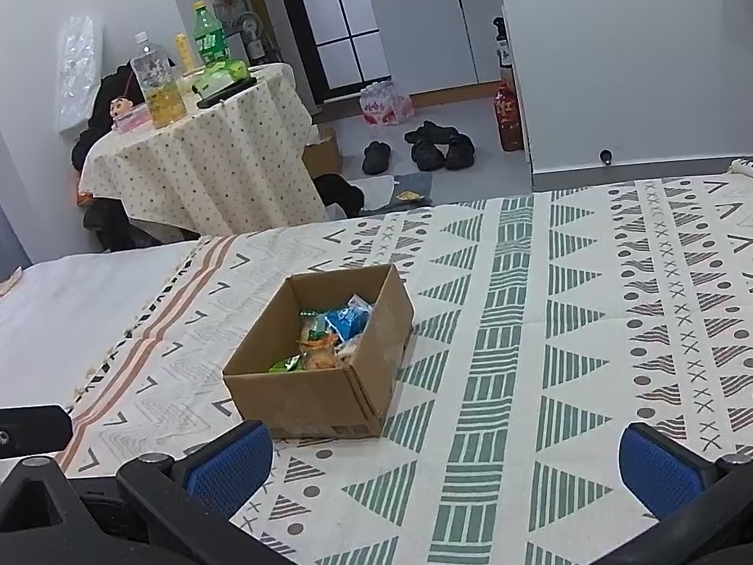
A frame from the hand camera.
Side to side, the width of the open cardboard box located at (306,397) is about 19.3 cm.
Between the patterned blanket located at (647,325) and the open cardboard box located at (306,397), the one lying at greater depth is the patterned blanket.
